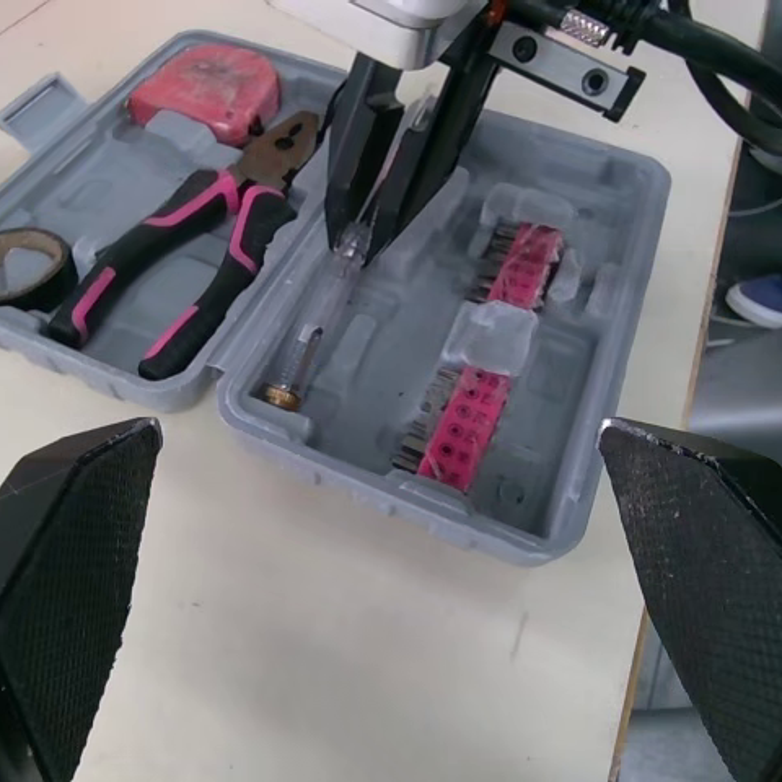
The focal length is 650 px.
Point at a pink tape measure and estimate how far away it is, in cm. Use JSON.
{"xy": [220, 95], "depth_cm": 29.7}
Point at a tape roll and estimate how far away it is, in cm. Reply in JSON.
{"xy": [13, 264], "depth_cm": 24.8}
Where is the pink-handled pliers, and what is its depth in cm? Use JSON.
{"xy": [232, 284], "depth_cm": 24.2}
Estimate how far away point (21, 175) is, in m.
0.263
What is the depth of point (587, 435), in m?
0.206
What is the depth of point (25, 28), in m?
0.361
